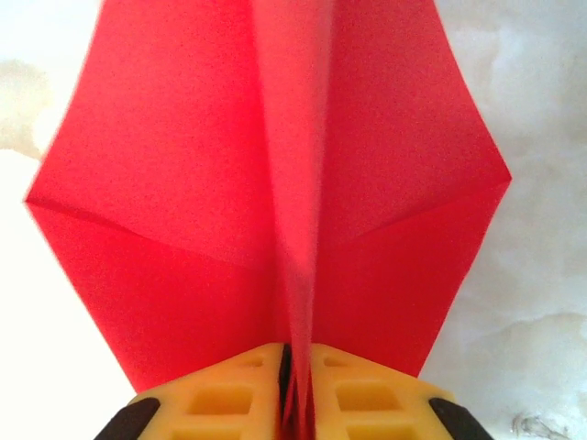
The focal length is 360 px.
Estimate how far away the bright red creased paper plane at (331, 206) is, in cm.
8.9
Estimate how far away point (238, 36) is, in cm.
8.5
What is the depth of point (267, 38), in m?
0.085
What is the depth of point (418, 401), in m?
0.062
